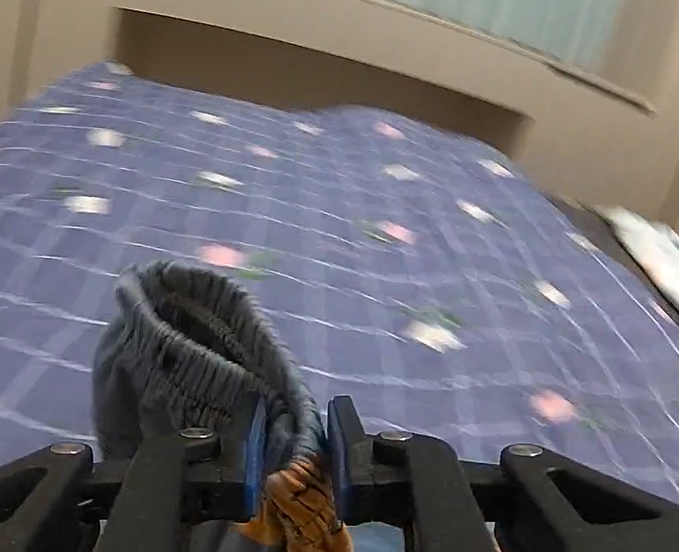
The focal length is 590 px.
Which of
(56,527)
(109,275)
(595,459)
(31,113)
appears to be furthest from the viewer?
(31,113)

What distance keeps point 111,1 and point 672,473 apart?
1.801m

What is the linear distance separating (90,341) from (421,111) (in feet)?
5.570

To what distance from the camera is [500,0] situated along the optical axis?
2.117m

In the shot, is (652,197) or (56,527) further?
(652,197)

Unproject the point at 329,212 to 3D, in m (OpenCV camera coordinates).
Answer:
(-0.014, -0.089, 0.830)

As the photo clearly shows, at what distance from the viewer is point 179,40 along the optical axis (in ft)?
5.883

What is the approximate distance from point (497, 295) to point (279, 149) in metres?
0.516

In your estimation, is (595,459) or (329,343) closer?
(595,459)

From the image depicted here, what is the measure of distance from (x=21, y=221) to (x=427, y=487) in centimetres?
57.9

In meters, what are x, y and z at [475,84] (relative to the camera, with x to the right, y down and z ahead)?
(0.447, -0.616, 1.824)

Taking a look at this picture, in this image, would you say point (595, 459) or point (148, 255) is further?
point (148, 255)

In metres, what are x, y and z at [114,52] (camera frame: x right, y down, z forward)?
(-0.701, -0.708, 1.683)

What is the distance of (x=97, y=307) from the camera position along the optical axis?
46.8 centimetres

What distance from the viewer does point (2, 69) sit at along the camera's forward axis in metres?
1.608

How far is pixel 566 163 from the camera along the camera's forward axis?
197.4 cm

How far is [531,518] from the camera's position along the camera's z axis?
8.0cm

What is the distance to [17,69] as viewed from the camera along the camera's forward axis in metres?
1.617

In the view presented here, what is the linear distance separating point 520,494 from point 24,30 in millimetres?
1966

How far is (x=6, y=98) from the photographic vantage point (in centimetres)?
165.6

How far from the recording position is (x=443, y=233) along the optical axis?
2.769ft

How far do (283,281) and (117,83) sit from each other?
0.818 metres

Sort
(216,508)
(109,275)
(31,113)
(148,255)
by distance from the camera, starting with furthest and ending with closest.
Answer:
1. (31,113)
2. (148,255)
3. (109,275)
4. (216,508)
